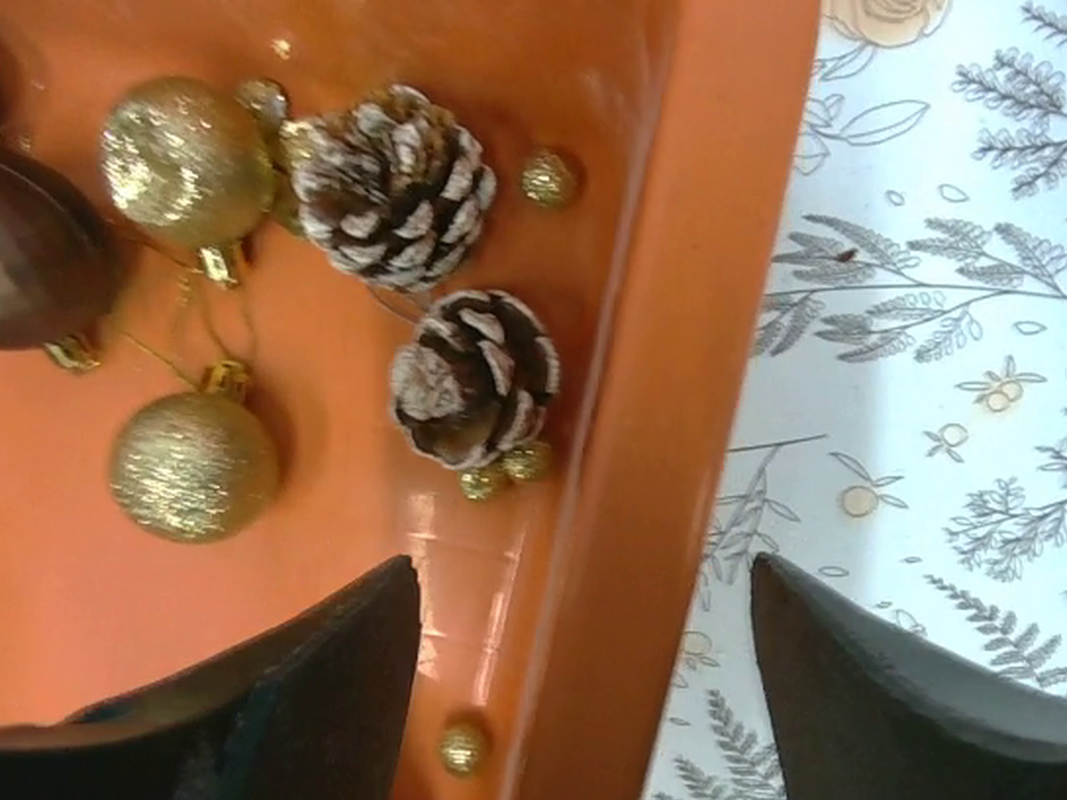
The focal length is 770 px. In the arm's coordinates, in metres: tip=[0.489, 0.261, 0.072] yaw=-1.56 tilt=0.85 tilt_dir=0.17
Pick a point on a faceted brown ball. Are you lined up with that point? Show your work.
Faceted brown ball: pixel (40, 273)
Going straight down, the gripper lands at: (620, 546)
Offset right in the picture: about -0.129 m
Offset up in the picture: about 0.067 m
Picture right, in the arm's axes = (cos(yaw), sin(yaw)) = (cos(-1.56), sin(-1.56)) = (0.011, -1.000)
Picture up, in the arm's axes = (-sin(yaw), cos(yaw)) = (1.000, 0.011)
Move = offset right * picture right + offset up * picture up = -0.129 * (0.011, -1.000) + 0.067 * (1.000, 0.011) = (0.066, 0.130) m
Goal = tip + move = (0.489, 0.261) + (0.066, 0.130) = (0.555, 0.391) m
Length of the move = sqrt(0.066^2 + 0.130^2) = 0.146 m
Lined up (within 0.02 m)? 0.146 >= 0.02, so no
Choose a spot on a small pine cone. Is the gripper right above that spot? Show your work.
Small pine cone: pixel (475, 381)
Going straight down, the gripper lands at: (620, 546)
Offset right in the picture: about -0.026 m
Offset up in the picture: about 0.039 m
Picture right, in the arm's axes = (cos(yaw), sin(yaw)) = (cos(-1.56), sin(-1.56)) = (0.011, -1.000)
Picture up, in the arm's axes = (-sin(yaw), cos(yaw)) = (1.000, 0.011)
Move = offset right * picture right + offset up * picture up = -0.026 * (0.011, -1.000) + 0.039 * (1.000, 0.011) = (0.039, 0.026) m
Goal = tip + move = (0.489, 0.261) + (0.039, 0.026) = (0.528, 0.287) m
Length of the move = sqrt(0.039^2 + 0.026^2) = 0.047 m
Lined up (within 0.02 m)? 0.047 >= 0.02, so no
